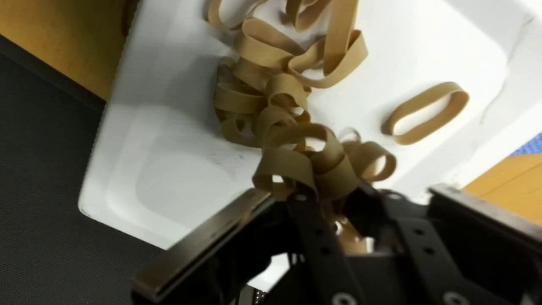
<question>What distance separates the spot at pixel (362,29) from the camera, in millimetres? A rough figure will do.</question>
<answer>~191 millimetres.</answer>
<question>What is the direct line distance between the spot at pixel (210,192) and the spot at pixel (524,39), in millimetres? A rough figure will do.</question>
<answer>~250 millimetres.</answer>
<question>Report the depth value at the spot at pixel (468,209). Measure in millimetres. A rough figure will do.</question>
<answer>~113 millimetres.</answer>
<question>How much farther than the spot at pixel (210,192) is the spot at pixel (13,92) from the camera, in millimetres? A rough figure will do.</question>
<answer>~121 millimetres.</answer>
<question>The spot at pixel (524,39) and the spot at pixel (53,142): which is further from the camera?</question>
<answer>The spot at pixel (53,142).</answer>
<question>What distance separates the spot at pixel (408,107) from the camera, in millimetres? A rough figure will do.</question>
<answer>~213 millimetres.</answer>
